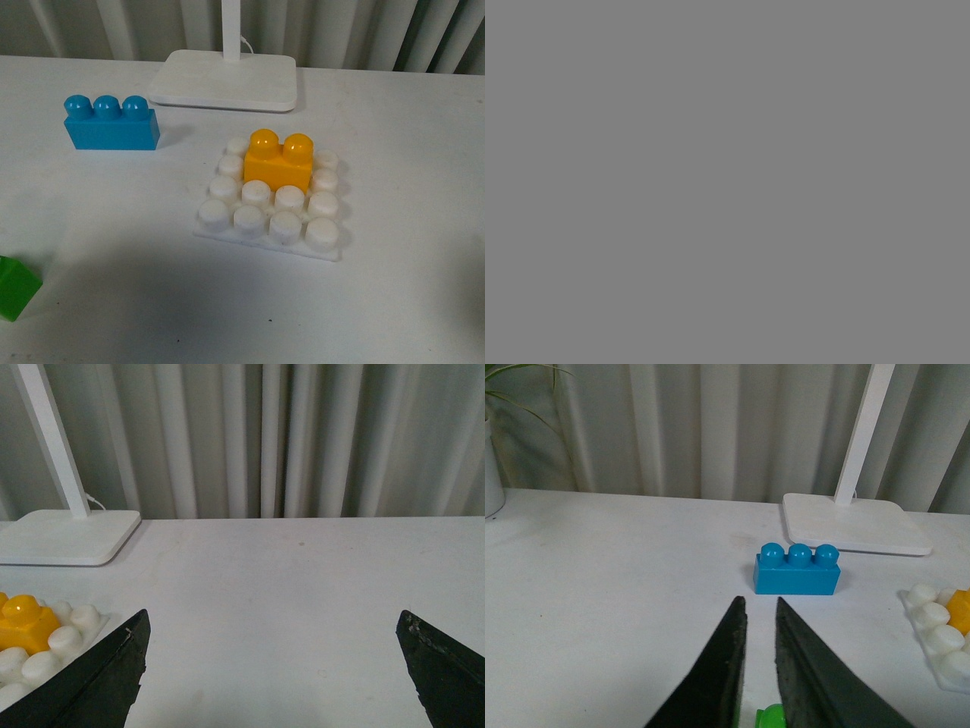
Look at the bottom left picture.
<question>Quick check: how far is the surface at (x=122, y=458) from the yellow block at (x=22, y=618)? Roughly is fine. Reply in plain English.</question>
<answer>Around 37 centimetres.</answer>
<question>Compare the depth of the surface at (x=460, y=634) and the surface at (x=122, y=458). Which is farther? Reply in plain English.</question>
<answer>The surface at (x=122, y=458), by depth.</answer>
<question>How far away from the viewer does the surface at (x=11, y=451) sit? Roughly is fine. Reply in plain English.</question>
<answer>Approximately 58 centimetres.</answer>
